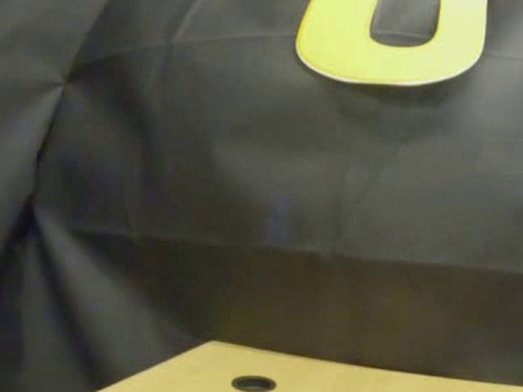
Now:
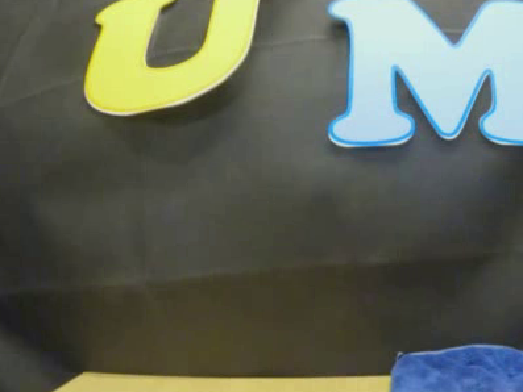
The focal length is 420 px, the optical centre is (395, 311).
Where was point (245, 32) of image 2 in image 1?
[477, 35]
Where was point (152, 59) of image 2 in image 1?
[376, 35]
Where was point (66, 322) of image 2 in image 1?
[212, 282]
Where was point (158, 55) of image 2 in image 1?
[383, 34]
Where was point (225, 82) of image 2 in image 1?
[457, 76]
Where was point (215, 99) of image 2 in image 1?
[437, 90]
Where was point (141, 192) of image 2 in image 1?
[346, 163]
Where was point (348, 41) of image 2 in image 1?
out of view
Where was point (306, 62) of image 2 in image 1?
[519, 78]
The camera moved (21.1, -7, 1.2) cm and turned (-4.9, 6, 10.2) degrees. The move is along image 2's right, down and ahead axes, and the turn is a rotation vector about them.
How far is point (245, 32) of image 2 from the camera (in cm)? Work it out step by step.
Same point in image 1: (477, 35)
Lens distortion: too large to triangulate
Estimated depth ≈ 48.3 cm
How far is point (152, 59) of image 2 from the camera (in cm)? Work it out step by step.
Same point in image 1: (376, 35)
Lens distortion: too large to triangulate
Estimated depth ≈ 47.4 cm
